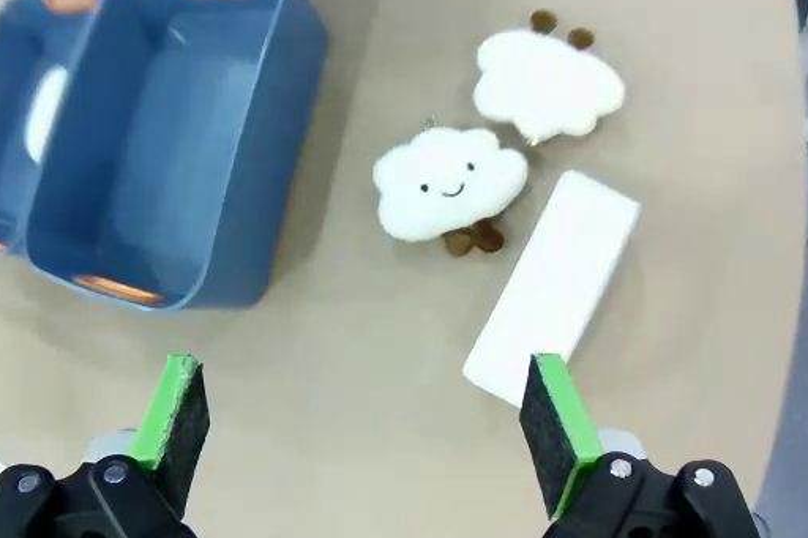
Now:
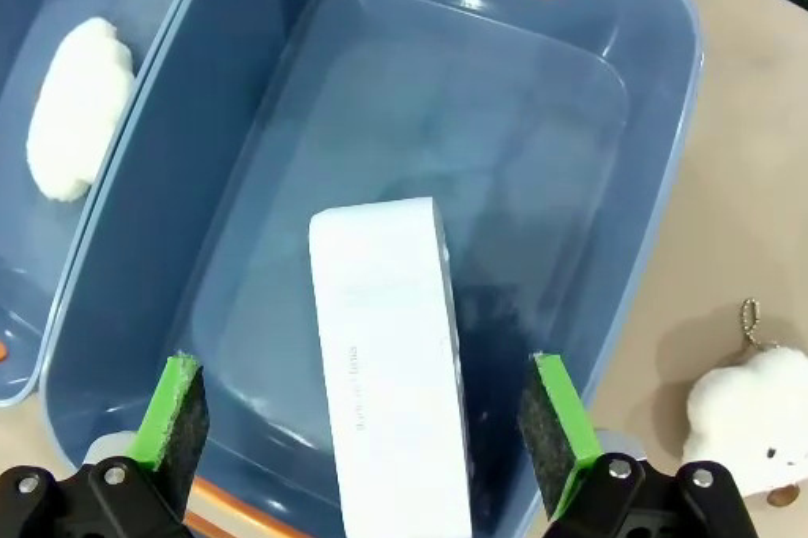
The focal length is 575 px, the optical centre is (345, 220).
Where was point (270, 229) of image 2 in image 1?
[152, 154]
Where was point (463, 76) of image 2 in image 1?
[240, 47]
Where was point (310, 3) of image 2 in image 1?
[165, 34]
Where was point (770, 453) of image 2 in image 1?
[424, 188]
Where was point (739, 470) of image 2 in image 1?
[404, 207]
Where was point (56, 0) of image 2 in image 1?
[41, 68]
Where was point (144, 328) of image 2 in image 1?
[86, 217]
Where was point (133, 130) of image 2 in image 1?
[65, 99]
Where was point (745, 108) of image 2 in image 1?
[412, 9]
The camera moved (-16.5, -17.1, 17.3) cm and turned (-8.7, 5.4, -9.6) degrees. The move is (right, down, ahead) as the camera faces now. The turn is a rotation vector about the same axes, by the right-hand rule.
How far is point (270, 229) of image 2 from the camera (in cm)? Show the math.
Same point in image 1: (152, 154)
Lens distortion: too large to triangulate
Depth by eye ≈ 29.4 cm
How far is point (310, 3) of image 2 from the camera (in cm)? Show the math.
Same point in image 1: (165, 34)
Lens distortion: too large to triangulate
Depth by eye ≈ 30.0 cm
